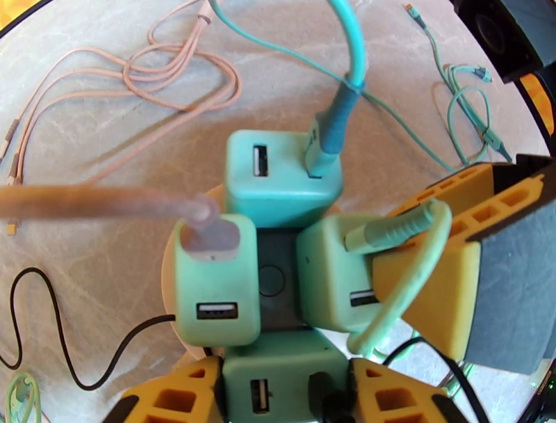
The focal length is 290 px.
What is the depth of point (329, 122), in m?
0.076
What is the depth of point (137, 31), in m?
0.172
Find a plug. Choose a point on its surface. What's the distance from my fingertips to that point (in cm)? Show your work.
Where the fingertips would meet: pixel (287, 366), depth ~ 9.0 cm
Plug: pixel (271, 190), depth ~ 9.1 cm
Ahead = object depth - fingertip depth = 9.1 - 9.0 = 0.1 cm
Right of the fingertips ~ -0.5 cm
Down from the fingertips ~ -5.9 cm
Distance = sqrt(ahead**2 + right**2 + down**2) = sqrt(0.1**2 + (-0.5)**2 + (-5.9)**2) = 5.9 cm
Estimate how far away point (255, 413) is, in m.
0.074
